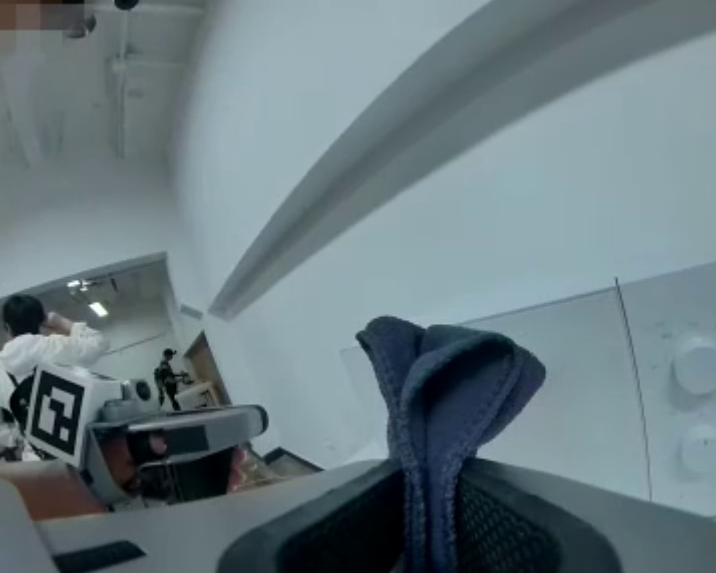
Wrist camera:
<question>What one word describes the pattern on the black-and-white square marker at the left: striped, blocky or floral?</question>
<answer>Blocky</answer>
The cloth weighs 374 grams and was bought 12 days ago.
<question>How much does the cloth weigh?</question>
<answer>The cloth weighs 374 grams.</answer>
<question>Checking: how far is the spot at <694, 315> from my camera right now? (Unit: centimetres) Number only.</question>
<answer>12.8</answer>
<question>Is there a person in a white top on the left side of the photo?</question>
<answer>Yes, there is.</answer>
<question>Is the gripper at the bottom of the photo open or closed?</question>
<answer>The gripper is closed, pinching the item it holds.</answer>
